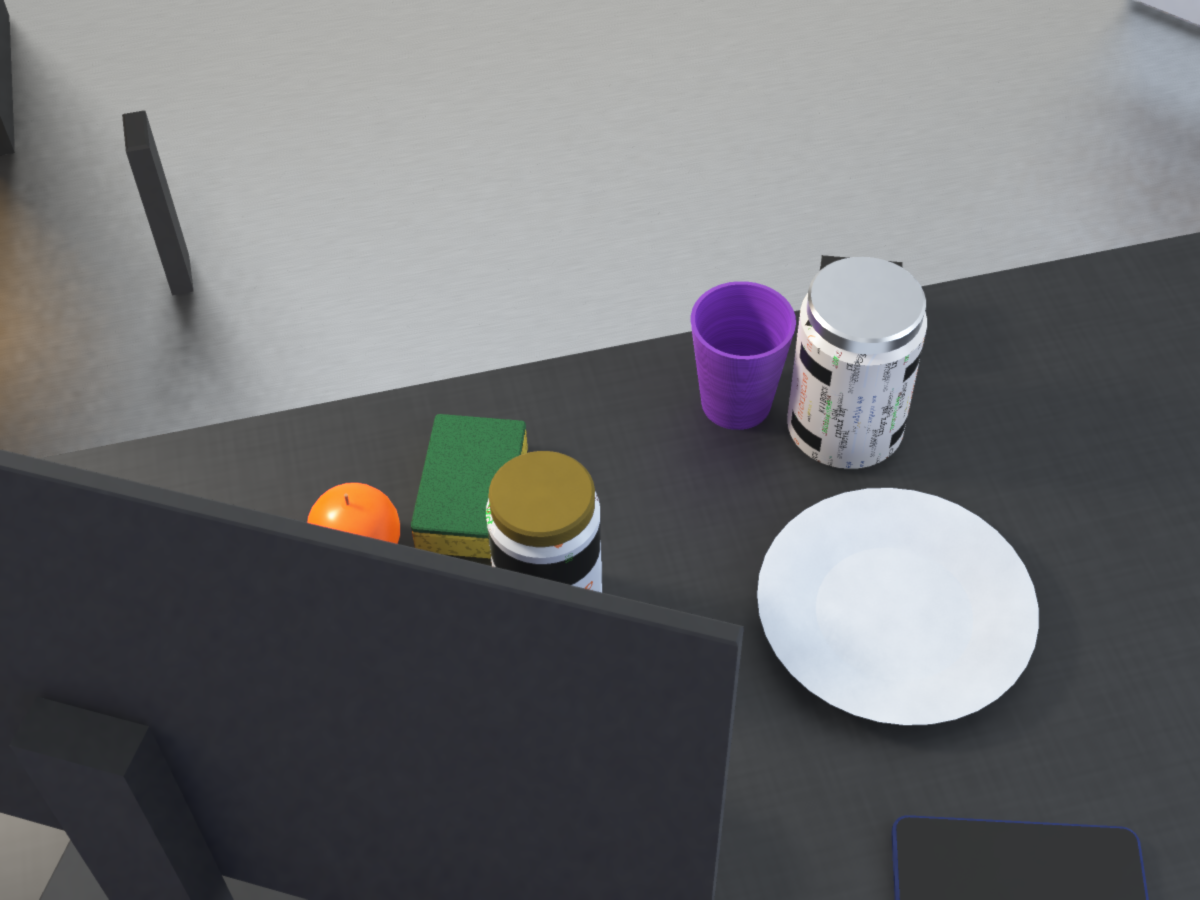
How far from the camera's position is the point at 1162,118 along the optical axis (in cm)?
263.3

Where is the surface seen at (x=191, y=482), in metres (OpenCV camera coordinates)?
(-0.288, 0.023, 1.147)

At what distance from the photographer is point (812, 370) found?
1.081m

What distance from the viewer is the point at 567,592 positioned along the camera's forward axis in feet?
1.766

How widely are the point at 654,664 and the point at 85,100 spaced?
2405mm

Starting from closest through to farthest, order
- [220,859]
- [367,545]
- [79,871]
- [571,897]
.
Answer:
1. [367,545]
2. [571,897]
3. [220,859]
4. [79,871]

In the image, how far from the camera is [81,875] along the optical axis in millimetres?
958

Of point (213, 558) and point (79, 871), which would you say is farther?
point (79, 871)

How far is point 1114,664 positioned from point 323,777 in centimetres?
56.5

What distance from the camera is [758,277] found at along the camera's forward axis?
2428mm

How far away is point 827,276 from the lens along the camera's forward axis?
1072 millimetres

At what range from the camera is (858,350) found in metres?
1.046

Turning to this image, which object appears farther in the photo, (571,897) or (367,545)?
(571,897)

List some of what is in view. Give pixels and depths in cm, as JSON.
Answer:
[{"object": "cup", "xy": [740, 332], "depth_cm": 116.5}, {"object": "sponge", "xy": [462, 482], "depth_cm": 110.5}]

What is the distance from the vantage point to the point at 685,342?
122.1cm

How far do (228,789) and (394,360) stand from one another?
5.306 feet

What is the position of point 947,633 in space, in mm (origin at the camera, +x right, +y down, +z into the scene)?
(226, 119, 1058)

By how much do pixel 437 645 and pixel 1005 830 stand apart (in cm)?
51.3
